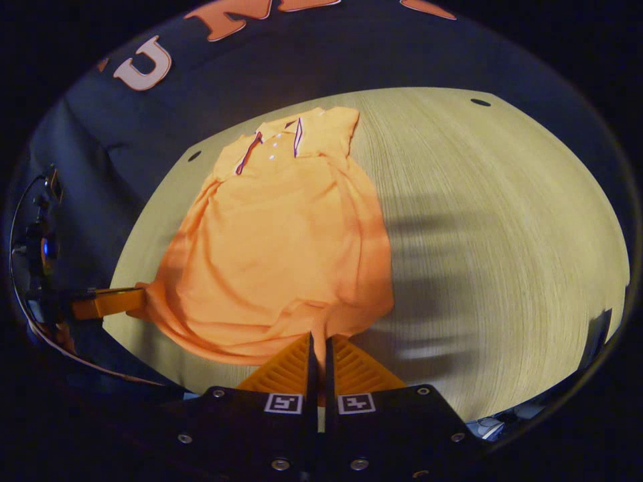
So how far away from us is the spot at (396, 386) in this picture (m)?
0.071 metres

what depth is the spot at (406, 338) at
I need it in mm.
134 millimetres

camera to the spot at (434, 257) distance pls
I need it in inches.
6.4 inches

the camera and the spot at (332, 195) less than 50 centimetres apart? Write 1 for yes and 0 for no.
1

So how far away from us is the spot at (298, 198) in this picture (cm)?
25.1 centimetres

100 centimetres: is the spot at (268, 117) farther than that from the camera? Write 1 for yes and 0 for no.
0

